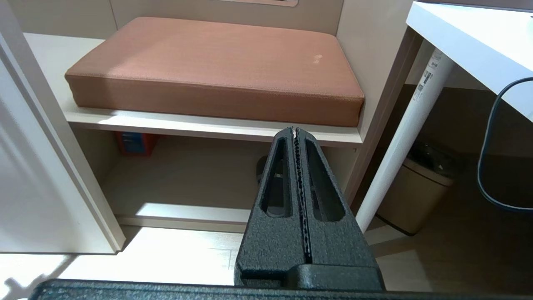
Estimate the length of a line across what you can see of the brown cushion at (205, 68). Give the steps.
Physical span ≈ 65.8 cm
Edge pixels: (80, 59), (356, 80)
Span in pixels = √((356 - 80)² + (80 - 59)²) = 277 px
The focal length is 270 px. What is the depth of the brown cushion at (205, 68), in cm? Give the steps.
Depth = focal length · physical span / span in pixels = 270 · 65.8 / 277 = 64.1 cm
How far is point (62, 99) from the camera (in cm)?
65.3
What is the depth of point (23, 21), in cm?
91.7
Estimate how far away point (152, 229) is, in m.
0.87
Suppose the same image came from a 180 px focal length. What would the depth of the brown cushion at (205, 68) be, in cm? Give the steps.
Depth = focal length · physical span / span in pixels = 180 · 65.8 / 277 = 42.8 cm
